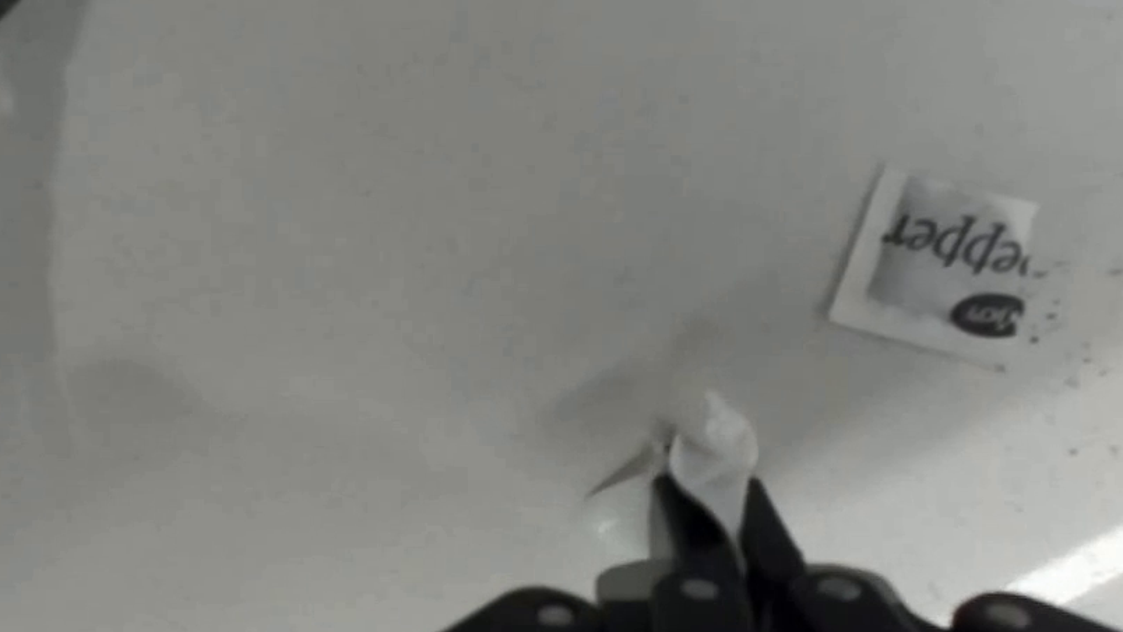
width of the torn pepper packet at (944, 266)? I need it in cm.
3.0 centimetres.
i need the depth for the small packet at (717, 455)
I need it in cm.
17.4 centimetres.
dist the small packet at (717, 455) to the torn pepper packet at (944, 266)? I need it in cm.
4.7 centimetres.
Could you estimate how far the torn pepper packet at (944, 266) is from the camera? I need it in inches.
6.4 inches.
